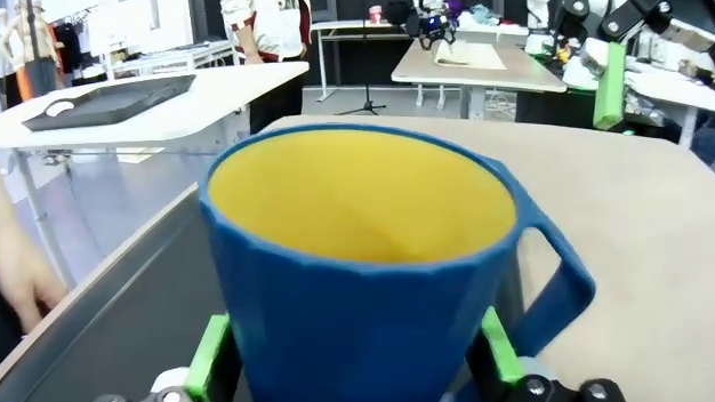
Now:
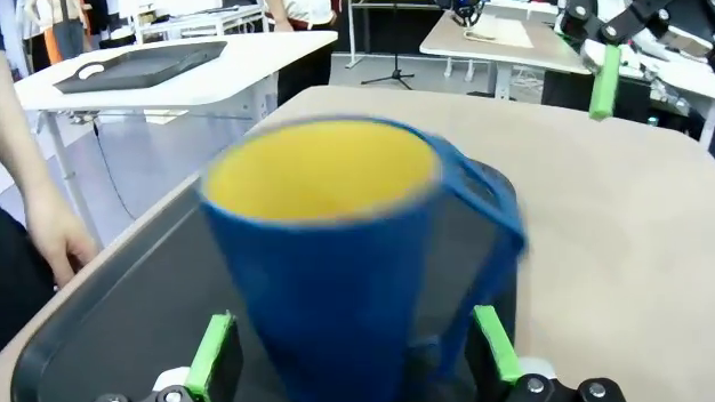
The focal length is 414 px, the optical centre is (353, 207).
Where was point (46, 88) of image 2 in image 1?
[15, 126]
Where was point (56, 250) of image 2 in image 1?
[23, 296]
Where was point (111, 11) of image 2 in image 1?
[83, 50]
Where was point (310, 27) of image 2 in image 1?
[280, 60]
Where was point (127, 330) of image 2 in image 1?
[92, 382]
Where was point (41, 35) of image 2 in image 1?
[14, 74]
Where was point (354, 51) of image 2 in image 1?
[325, 85]
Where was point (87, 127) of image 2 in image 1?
[60, 168]
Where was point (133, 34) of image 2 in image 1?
[104, 73]
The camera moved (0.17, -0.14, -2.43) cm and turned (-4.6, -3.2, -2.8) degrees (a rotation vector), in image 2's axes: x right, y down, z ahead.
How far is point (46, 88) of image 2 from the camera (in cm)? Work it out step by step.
Same point in image 1: (15, 126)
Lens distortion: too large to triangulate
Depth: about 89.1 cm
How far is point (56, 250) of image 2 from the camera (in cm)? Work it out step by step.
Same point in image 1: (23, 296)
Lens distortion: too large to triangulate
Depth: about 33.1 cm
